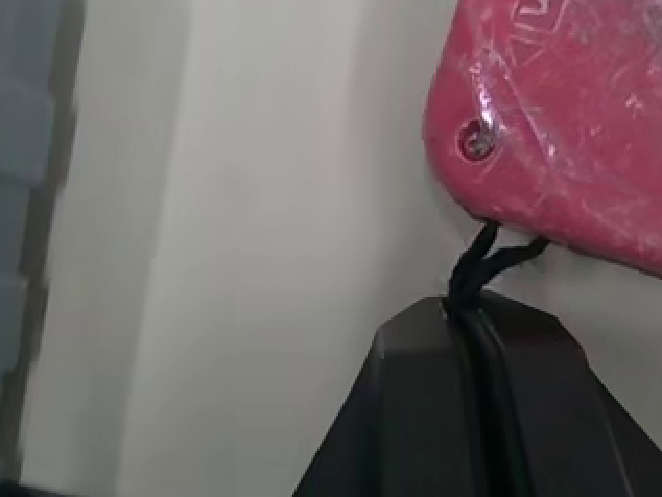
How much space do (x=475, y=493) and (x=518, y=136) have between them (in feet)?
0.143

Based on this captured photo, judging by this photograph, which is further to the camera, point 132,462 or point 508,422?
point 132,462

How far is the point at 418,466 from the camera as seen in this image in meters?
0.063

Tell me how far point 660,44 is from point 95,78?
0.078 m

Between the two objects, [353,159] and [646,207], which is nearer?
[646,207]

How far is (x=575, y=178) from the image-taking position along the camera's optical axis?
0.088 meters

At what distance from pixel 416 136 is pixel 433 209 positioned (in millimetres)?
10

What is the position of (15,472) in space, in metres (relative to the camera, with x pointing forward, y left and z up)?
(0.119, 0.045, -0.032)

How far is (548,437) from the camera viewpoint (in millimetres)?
66

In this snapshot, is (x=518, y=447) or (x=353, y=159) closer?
(x=518, y=447)

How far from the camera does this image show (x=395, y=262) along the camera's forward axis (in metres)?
0.107

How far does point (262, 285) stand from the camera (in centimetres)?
11.2

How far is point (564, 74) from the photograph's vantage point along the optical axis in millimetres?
90

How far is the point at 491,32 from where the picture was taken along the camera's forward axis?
0.302ft

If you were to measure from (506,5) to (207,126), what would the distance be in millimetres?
46

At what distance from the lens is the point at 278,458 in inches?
4.29

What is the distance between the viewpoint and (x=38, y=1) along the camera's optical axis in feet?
0.371

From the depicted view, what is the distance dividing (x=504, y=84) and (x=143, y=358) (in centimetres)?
6.2

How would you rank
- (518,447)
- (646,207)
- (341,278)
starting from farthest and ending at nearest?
(341,278)
(646,207)
(518,447)

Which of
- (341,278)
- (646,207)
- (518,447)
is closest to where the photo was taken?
(518,447)

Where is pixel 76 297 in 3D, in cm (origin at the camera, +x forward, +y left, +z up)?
(11.9, 3.6, -0.7)

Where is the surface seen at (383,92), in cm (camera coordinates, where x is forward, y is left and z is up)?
(11.0, -0.7, 2.1)

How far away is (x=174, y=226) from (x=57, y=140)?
0.075 ft
